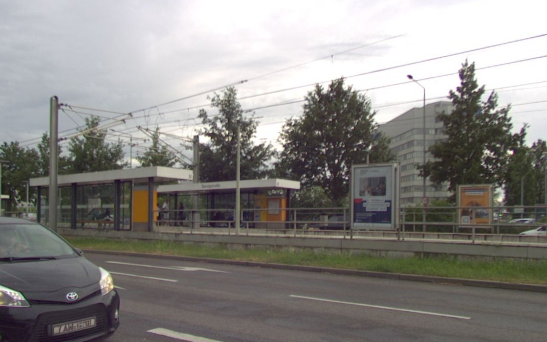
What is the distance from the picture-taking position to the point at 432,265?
11.7 metres

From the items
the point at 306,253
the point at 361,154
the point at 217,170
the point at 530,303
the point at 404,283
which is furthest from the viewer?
the point at 217,170

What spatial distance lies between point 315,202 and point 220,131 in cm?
1263

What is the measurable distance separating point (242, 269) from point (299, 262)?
5.31 feet

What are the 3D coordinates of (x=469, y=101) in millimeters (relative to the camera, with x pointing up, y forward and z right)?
(4711, 36789, 13664)

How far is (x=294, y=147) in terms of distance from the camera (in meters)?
41.3

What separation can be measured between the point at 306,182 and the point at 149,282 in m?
32.7

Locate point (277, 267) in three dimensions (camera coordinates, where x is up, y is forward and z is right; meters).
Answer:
(-2.52, 13.02, 0.09)

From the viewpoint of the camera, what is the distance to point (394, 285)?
10409 mm

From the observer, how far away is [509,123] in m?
36.4

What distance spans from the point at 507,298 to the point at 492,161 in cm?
2824

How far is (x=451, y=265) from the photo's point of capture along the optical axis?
11.9 metres

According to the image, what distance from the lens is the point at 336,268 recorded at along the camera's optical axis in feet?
40.3

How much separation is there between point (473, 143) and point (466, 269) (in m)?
26.7

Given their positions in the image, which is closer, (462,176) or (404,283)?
(404,283)

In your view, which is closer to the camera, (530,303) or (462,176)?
(530,303)

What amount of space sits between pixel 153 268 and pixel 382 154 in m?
30.2

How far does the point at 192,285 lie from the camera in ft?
33.4

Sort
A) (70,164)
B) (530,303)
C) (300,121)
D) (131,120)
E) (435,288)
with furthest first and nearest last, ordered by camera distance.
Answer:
(70,164) > (300,121) > (131,120) > (435,288) > (530,303)

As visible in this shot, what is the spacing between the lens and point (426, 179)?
37.6 metres

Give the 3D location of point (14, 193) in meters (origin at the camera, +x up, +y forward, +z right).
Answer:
(-3.27, 74.73, -41.73)

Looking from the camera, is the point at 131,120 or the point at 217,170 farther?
the point at 217,170

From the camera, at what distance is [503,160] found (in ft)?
113
